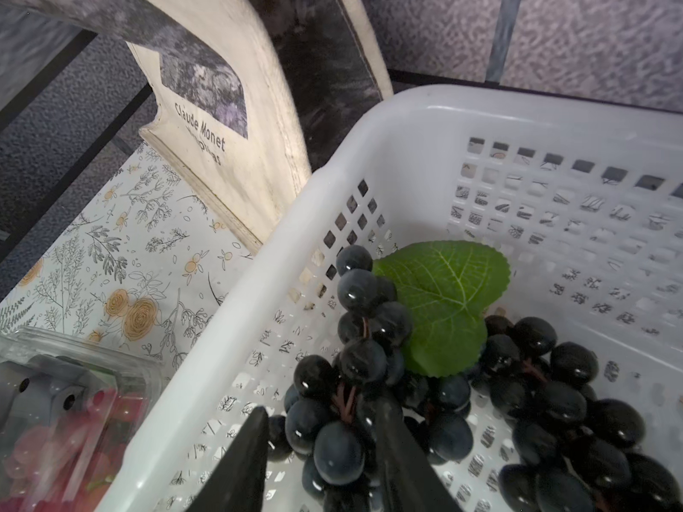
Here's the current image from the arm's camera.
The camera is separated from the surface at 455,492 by 162 mm.
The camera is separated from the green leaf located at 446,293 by 143 mm.
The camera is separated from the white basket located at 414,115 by 143 mm.
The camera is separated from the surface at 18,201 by 345 mm.
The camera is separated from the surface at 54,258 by 327 mm.
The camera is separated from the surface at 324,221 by 136 mm.
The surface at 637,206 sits 129 mm from the camera.
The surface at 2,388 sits 174 mm from the camera.
